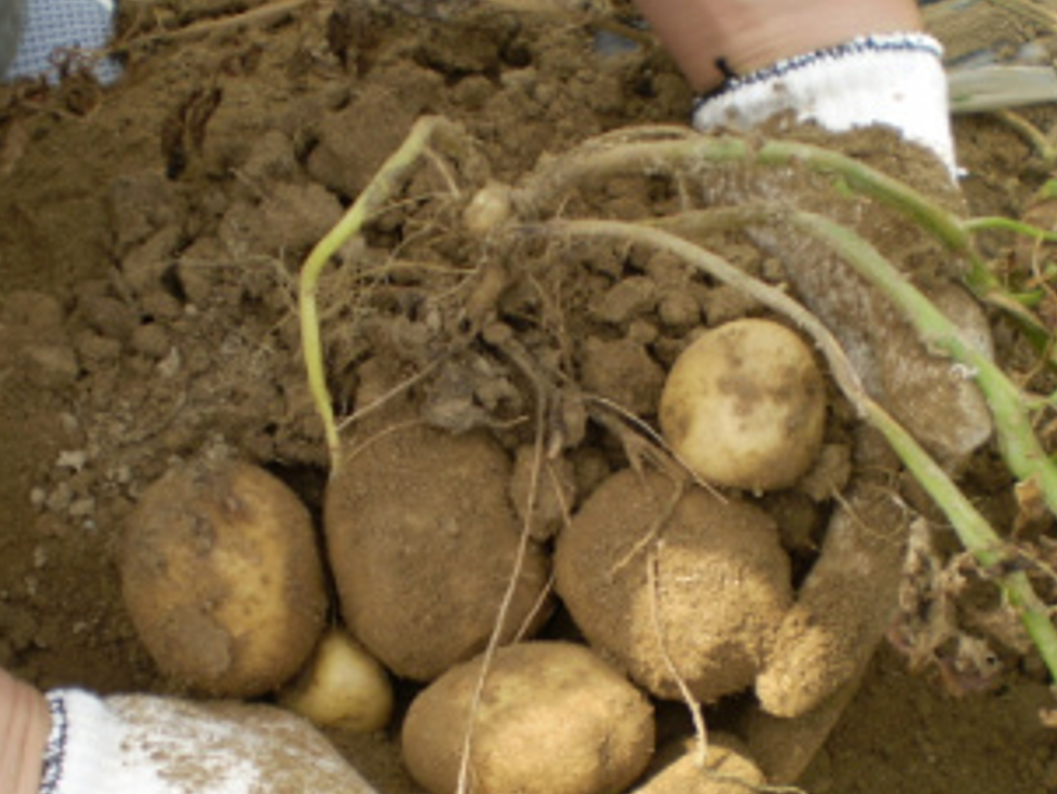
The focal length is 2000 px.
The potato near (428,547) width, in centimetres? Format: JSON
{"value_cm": 6}

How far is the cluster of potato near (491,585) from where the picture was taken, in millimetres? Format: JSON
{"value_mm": 588}

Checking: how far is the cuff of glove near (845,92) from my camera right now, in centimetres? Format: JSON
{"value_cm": 62}

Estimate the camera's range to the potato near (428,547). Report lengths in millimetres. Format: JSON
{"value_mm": 582}

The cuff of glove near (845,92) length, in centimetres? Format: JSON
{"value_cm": 8}

